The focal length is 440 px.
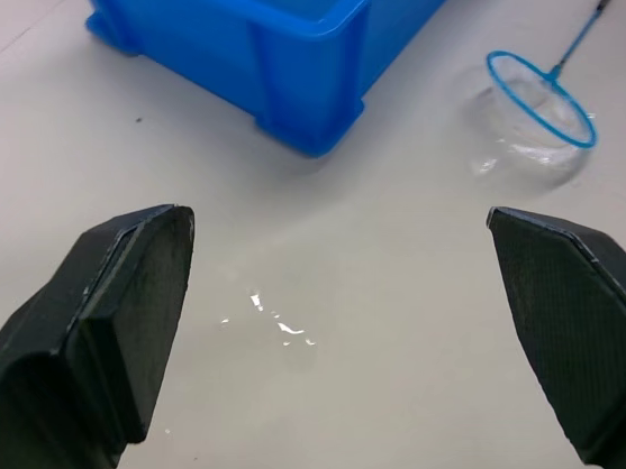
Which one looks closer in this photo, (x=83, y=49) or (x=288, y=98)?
(x=288, y=98)

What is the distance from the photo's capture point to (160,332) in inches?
2.92

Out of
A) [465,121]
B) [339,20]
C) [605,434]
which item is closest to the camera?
[605,434]

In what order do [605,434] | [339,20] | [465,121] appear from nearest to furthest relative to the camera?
[605,434] < [339,20] < [465,121]

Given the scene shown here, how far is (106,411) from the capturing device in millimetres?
61

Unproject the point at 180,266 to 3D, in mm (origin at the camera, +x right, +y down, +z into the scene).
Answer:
(-27, 6, 88)

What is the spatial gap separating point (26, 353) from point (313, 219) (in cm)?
18.6

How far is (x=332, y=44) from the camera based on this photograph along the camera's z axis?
19.6cm

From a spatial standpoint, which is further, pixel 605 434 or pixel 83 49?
pixel 83 49

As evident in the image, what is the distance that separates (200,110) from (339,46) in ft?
0.380

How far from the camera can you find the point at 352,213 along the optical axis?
0.772 ft

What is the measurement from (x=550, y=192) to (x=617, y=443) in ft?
0.646

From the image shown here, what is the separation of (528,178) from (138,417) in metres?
0.232

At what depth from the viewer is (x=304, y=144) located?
10.04 inches

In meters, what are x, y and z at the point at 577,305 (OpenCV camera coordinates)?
(0.041, 0.011, 0.067)

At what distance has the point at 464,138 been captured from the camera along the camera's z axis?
25.5 cm

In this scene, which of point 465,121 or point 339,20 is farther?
point 465,121

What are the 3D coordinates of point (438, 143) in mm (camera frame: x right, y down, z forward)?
(73, -53, 254)

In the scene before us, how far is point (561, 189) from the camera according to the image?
0.231 metres

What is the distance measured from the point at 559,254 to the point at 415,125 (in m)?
0.204

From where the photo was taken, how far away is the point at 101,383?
0.062 meters

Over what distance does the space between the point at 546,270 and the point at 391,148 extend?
18.9 cm

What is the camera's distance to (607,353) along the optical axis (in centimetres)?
6.2
